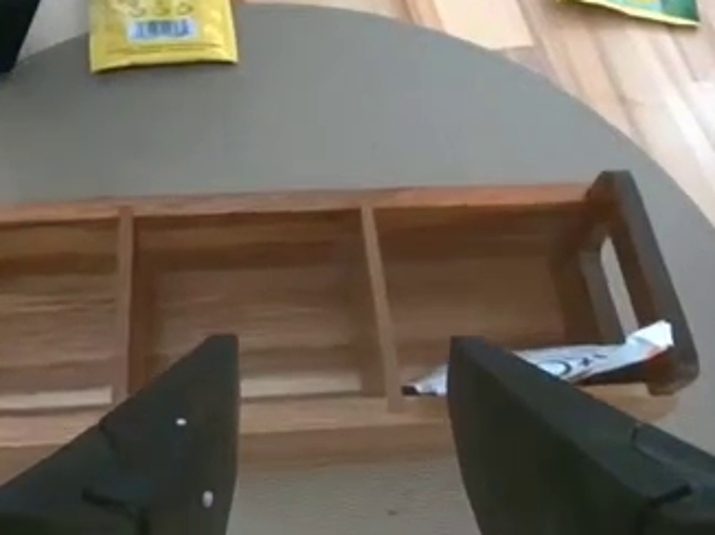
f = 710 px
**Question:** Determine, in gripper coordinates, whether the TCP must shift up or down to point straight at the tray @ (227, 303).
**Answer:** down

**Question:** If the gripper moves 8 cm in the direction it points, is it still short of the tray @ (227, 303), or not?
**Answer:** yes

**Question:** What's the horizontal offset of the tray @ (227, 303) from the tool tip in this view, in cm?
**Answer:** 3.2 cm left

